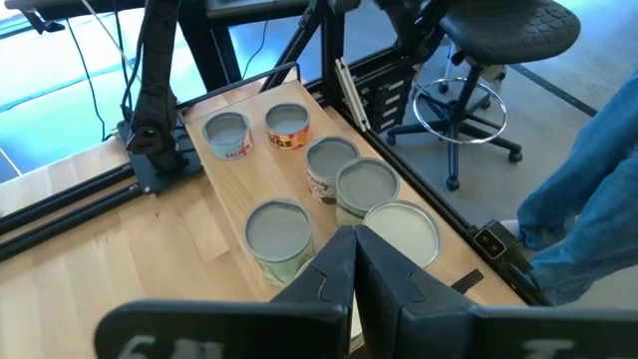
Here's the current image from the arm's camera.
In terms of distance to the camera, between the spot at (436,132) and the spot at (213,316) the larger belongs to the spot at (436,132).
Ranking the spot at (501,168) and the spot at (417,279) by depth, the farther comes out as the spot at (501,168).
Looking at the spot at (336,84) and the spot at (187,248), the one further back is the spot at (336,84).
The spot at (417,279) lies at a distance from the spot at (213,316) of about 1.8 in.
